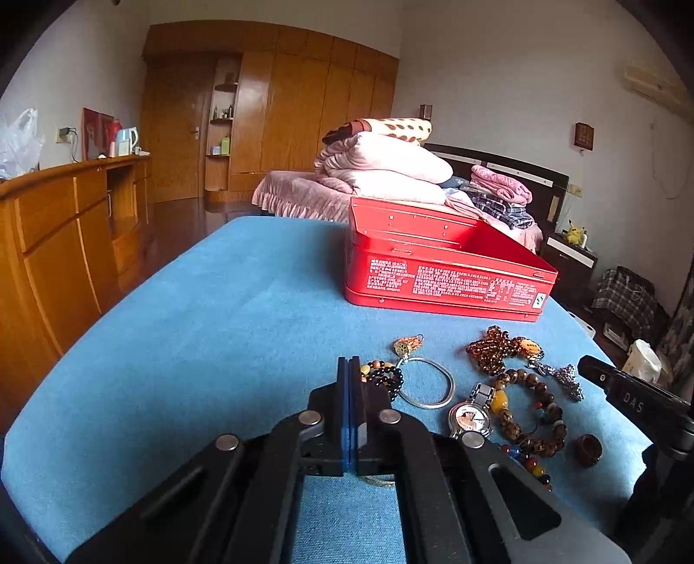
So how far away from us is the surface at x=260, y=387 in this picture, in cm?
15.4
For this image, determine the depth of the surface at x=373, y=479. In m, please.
0.109
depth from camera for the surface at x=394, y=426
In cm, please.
7.2
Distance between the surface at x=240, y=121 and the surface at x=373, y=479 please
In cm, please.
354.4
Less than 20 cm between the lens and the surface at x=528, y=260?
no
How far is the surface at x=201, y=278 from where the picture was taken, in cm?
25.9
